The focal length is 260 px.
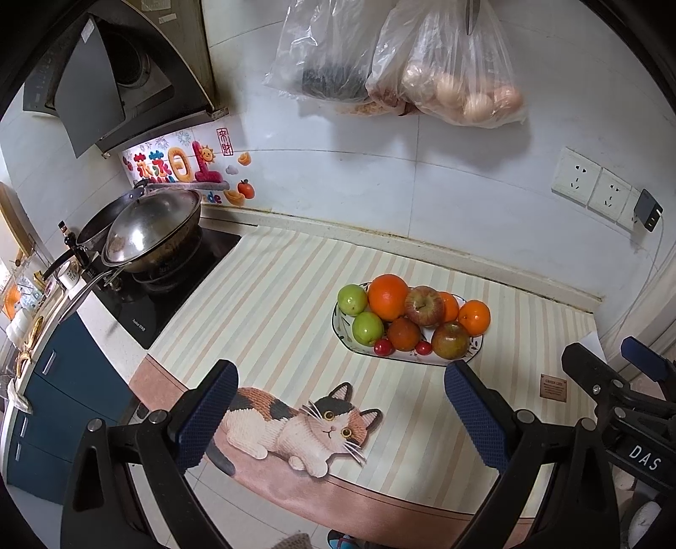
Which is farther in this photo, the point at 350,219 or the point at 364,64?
the point at 350,219

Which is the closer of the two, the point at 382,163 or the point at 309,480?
the point at 309,480

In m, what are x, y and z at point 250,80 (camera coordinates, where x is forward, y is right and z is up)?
(0.396, -0.189, 0.436)

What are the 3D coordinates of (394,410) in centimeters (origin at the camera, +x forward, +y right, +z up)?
(37.1, 8.6, -19.5)

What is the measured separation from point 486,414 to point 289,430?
36.3 cm

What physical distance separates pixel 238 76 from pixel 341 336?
58.8cm

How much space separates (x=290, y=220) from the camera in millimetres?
661

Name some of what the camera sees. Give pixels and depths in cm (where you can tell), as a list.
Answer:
- range hood (106, 84)
- steel wok (152, 232): 46.2 cm
- printed calico cat (296, 427): 36.2 cm
- black cooktop (144, 304): 54.6 cm

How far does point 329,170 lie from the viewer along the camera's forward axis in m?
0.517

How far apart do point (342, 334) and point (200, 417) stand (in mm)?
378

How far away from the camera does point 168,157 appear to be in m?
0.657

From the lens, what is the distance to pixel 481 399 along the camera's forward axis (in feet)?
0.258

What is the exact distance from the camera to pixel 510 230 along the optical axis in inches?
17.17

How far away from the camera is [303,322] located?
494 mm

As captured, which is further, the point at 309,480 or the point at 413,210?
the point at 413,210

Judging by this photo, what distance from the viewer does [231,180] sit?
64.5 cm

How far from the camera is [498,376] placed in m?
0.383

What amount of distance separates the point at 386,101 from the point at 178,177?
0.778m
